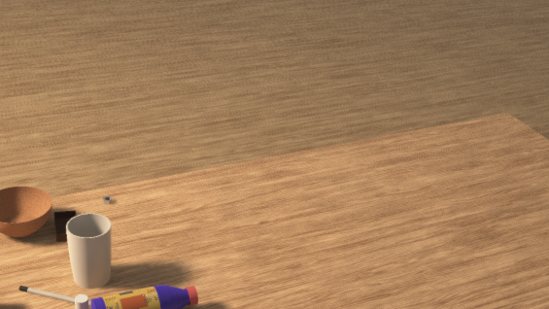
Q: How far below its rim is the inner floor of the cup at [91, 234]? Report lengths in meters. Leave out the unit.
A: 0.104
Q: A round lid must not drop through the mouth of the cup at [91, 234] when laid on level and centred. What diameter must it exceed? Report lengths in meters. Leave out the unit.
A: 0.066
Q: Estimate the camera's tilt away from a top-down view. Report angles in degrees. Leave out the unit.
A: 61
